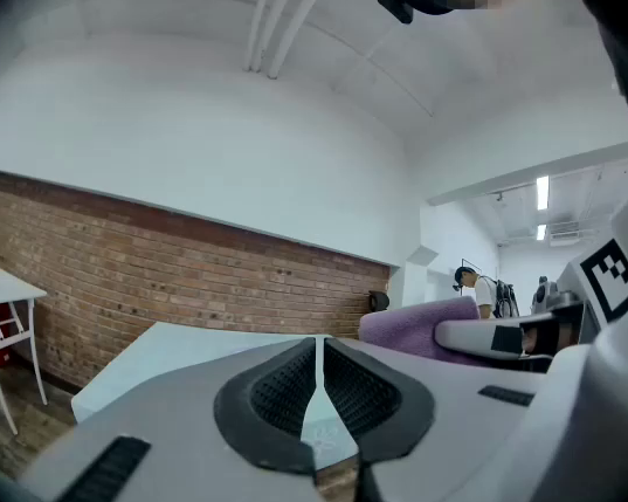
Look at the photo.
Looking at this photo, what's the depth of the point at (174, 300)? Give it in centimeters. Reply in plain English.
From the viewpoint of this photo, the point at (174, 300) is 87.3 cm away.
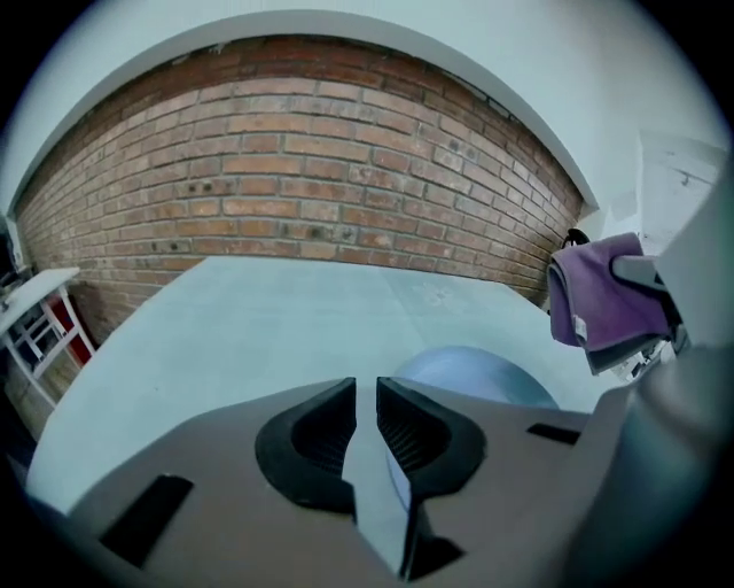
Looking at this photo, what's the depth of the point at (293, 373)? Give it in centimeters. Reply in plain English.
From the viewpoint of this photo, the point at (293, 373) is 18.9 cm away.
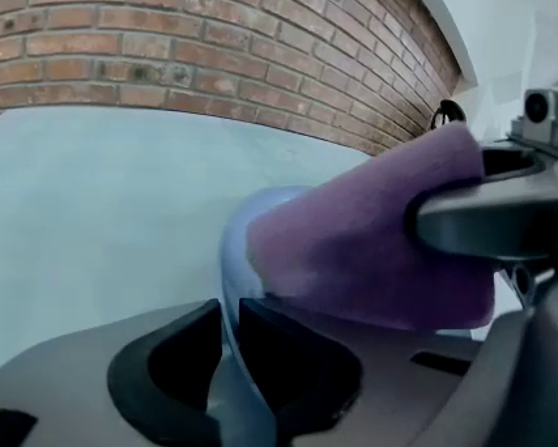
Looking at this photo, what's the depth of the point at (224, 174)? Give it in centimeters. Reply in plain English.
From the viewpoint of this photo, the point at (224, 174) is 24.9 cm away.
